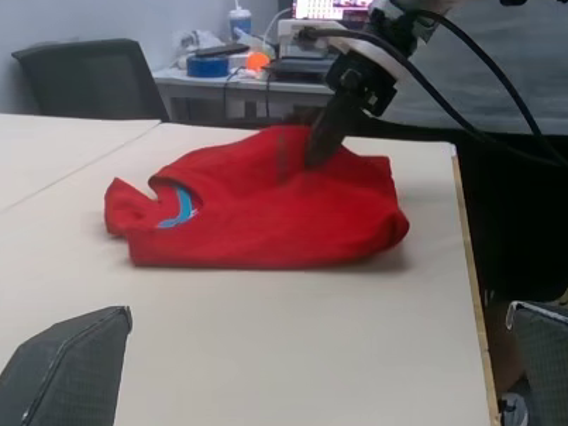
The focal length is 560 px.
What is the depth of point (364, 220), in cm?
42.5
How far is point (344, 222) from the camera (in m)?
0.427
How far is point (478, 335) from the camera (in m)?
0.315
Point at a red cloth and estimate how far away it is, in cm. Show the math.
Pixel: (269, 213)
Edges: (106, 197), (395, 197)
Span in pixels = 395 − 106 = 289 px
Actual span ≈ 24.0 cm
Depth = focal length × actual span ÷ span in pixels = 560 × 24.0 ÷ 289 = 46.5 cm
